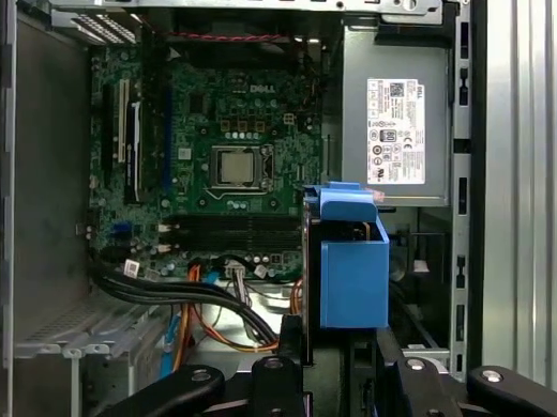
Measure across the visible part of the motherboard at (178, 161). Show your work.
Real span ~ 24.1 cm
Opposite edges: (91, 160), (321, 165)
Span in pixels = sqrt((321 - 91)**2 + (165 - 160)**2) = 230 px
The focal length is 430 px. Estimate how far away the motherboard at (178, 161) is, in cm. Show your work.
Distance from the camera = focal length * real span / span in pixels = 430 * 24.1 / 230 = 45.1 cm
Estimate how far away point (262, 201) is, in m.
0.45
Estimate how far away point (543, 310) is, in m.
0.48
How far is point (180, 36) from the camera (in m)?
0.30
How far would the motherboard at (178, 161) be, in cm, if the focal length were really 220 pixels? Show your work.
Distance from the camera = focal length * real span / span in pixels = 220 * 24.1 / 230 = 23.1 cm
